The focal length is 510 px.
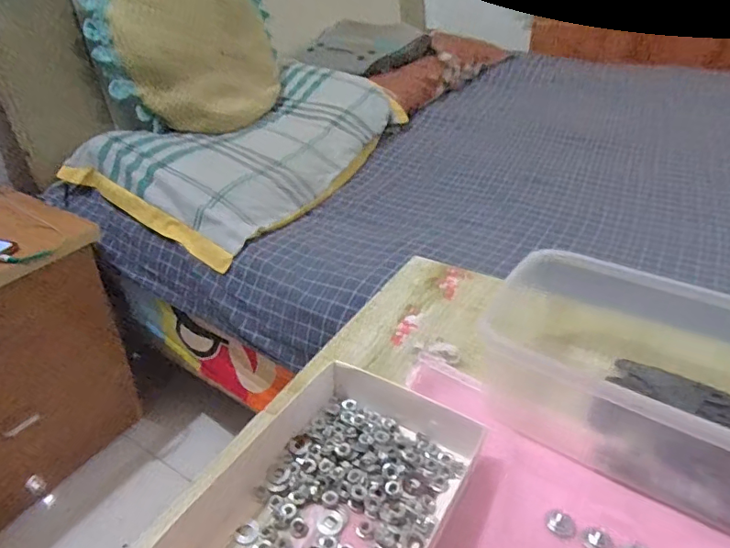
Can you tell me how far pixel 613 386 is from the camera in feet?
1.438

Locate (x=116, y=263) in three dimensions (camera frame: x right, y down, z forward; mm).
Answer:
(-410, -16, 816)

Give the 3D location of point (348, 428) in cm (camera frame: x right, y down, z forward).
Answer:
(-1.4, 12.1, 40.2)

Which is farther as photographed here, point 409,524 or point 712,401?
point 712,401

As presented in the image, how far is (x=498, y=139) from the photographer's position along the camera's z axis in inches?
47.23

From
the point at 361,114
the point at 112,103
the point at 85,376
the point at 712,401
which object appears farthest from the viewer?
the point at 361,114

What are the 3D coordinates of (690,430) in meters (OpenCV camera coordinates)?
(0.231, 0.112, 0.390)

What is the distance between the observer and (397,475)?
36.6cm

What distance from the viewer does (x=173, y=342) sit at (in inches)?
31.80

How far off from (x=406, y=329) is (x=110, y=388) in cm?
57.8

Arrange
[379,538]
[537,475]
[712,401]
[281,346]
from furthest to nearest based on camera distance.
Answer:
[281,346] > [712,401] > [537,475] > [379,538]

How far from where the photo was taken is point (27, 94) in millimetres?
1078

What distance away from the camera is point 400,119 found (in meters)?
1.257

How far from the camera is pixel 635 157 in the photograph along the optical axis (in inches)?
46.03

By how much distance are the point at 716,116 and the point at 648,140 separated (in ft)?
0.845

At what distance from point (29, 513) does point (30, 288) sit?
36.3 centimetres

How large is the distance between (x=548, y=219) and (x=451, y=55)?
0.784m

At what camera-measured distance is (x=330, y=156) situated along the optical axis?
104.1 centimetres

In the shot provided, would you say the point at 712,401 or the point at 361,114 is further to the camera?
the point at 361,114

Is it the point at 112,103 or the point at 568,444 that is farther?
the point at 112,103

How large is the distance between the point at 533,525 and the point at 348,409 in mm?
153

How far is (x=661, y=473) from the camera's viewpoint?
373 mm

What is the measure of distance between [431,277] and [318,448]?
0.869 ft
